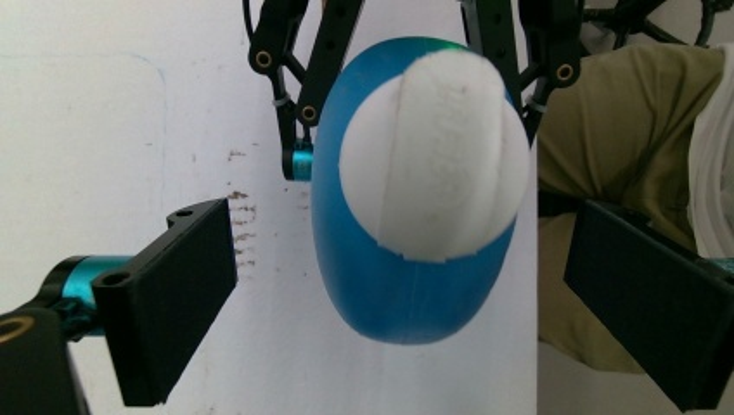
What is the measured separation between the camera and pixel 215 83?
30.6 centimetres

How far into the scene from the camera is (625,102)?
0.406 m

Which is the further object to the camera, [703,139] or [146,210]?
[703,139]

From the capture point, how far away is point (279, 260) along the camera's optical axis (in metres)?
0.301

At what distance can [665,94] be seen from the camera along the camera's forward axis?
39.9 centimetres

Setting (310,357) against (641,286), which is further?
(310,357)

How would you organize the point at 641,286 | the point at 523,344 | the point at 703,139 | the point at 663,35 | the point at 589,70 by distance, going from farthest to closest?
the point at 663,35
the point at 589,70
the point at 703,139
the point at 523,344
the point at 641,286

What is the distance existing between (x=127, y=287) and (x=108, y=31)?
1.124 feet

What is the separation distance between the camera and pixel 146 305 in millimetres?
65

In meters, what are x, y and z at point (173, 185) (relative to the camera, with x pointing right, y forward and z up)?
(-0.158, 0.305, 0.018)

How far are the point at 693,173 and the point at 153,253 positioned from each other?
0.476m

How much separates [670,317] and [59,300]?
115mm

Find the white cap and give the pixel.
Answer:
(433, 165)

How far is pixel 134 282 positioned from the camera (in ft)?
0.206

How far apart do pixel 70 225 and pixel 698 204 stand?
57.5 cm

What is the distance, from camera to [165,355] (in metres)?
0.071

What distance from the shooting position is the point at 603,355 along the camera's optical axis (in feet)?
1.386

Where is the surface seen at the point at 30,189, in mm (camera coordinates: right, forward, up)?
(-279, 309, 15)
